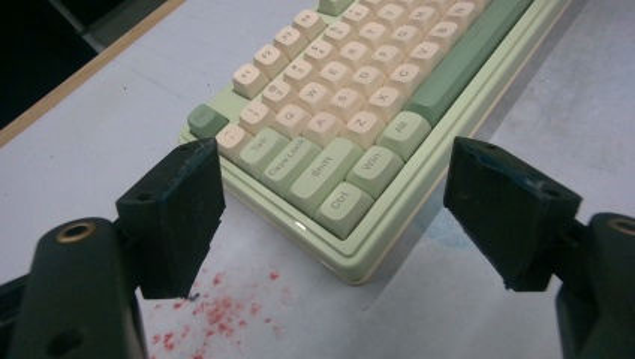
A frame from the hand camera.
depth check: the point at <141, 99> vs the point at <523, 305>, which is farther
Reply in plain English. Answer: Checking the point at <141, 99> against the point at <523, 305>, the farther from the camera turns out to be the point at <141, 99>.
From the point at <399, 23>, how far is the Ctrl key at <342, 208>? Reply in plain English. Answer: The estimated distance from the Ctrl key at <342, 208> to the point at <399, 23> is 12.9 cm.
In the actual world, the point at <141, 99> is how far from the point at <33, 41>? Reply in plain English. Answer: A string stretched from the point at <141, 99> to the point at <33, 41> would measure 141.5 cm.
